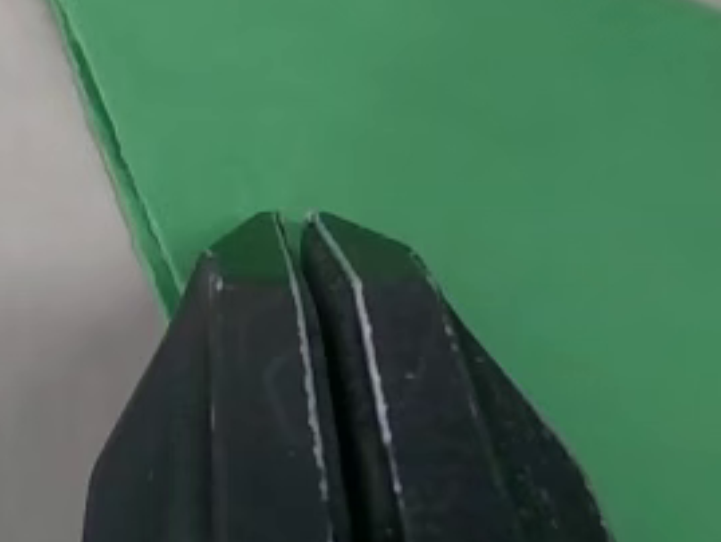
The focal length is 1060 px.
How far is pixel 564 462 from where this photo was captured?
7.0 cm

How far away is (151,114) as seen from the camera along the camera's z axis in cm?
10.3

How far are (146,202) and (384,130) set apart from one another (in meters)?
0.027

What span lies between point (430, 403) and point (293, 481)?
11 mm

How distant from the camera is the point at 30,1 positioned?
110 mm

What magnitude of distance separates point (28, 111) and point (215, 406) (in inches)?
2.11

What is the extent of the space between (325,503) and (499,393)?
0.017m

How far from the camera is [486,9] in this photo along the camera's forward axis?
12.4 cm

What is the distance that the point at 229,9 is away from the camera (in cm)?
11.2

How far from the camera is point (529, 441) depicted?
70 millimetres

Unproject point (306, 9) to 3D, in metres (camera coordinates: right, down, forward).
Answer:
(-0.006, -0.029, 0.115)

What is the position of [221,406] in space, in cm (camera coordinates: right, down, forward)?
(-0.9, 0.8, 6.5)

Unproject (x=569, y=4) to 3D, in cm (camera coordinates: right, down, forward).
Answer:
(2.5, -3.2, 12.9)

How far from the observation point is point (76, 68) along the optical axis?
0.105 meters

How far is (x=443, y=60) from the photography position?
118 millimetres

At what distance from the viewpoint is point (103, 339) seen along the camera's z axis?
9.8 centimetres
